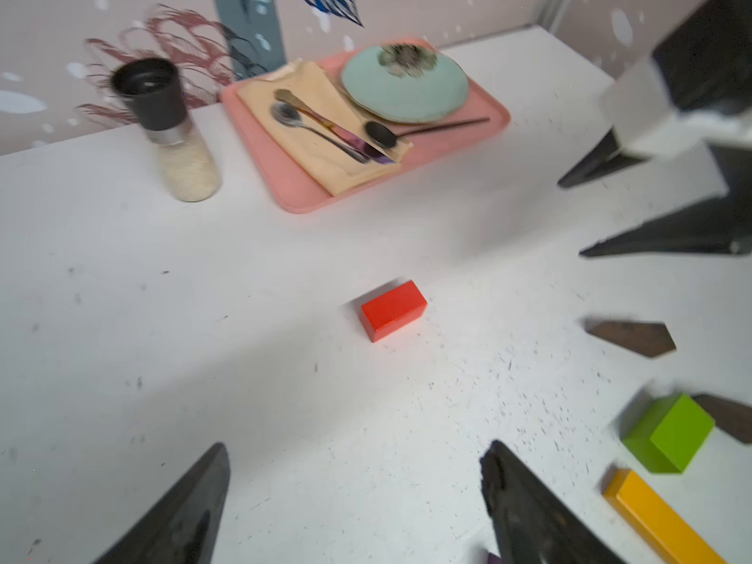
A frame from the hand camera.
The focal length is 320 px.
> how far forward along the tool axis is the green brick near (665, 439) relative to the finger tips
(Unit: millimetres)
109
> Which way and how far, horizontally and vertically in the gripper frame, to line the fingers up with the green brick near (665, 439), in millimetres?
right by 251 and down by 138
